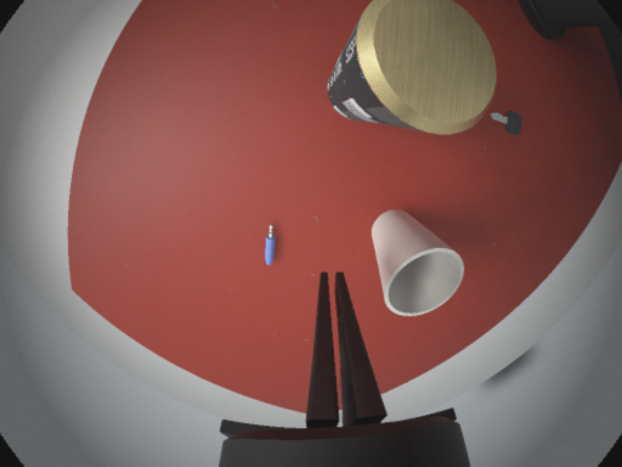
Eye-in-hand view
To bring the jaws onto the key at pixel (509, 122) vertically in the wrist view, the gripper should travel 11.9 cm up.
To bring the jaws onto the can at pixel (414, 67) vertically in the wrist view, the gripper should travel 11.2 cm up.
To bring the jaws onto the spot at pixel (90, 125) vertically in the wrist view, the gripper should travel 12.6 cm up.
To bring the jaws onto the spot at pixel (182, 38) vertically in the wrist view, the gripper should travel 18.3 cm up.
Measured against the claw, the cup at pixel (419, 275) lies right.
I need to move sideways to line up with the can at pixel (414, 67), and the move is 1.8 cm to the right.
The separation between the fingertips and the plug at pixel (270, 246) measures 10.2 cm.
